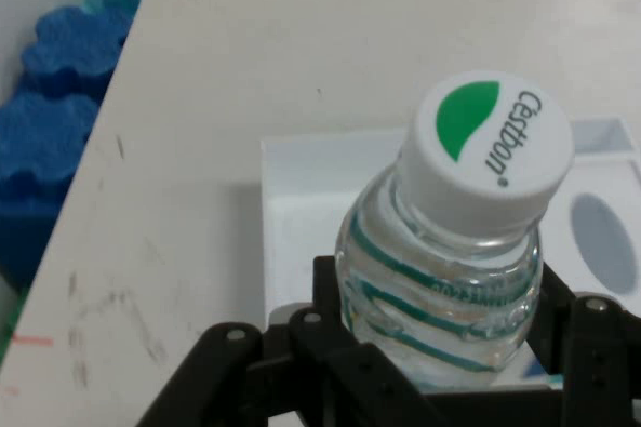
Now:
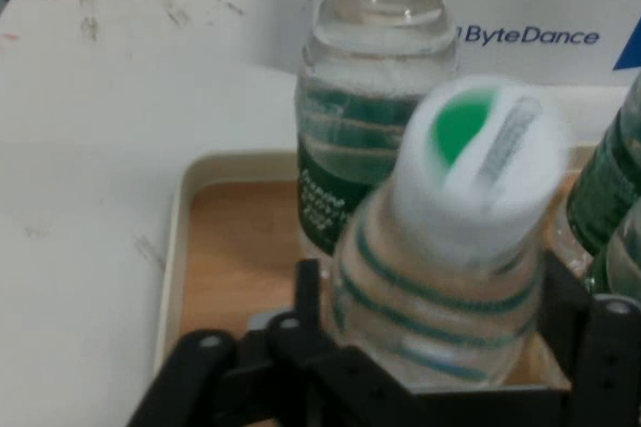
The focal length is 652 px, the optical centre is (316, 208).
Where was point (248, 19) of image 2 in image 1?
hidden
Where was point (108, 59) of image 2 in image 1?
[98, 407]
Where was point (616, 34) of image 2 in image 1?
[516, 370]
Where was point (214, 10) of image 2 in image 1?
[185, 341]
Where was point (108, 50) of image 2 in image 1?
[97, 397]
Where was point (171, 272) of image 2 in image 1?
out of view
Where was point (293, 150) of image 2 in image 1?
out of view
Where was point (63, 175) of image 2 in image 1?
out of view
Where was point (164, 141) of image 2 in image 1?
out of view
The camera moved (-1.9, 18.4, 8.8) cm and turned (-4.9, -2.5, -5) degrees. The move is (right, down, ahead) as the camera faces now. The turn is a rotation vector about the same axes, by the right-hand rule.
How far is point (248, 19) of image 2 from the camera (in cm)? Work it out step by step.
Same point in image 1: hidden, so can't triangulate
Estimated depth ≈ 43.4 cm
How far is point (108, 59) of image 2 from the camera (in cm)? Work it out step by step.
Same point in image 1: (98, 407)
Lens distortion: small
With the camera's turn undone = (98, 407) rotated by (4.9, 2.5, 5) degrees = (120, 328)
Disparity in y = 328 − 59 = 269 px
Pixels from centre = 328 − 208 = 120 px
Depth = (focal length × move down − pixels from centre × move ahead) / disparity = (652 × 18.4 − 120 × 8.8) / 269 = (11996.8 − 1056) / 269 = 10940.8 / 269 = 40.7 cm
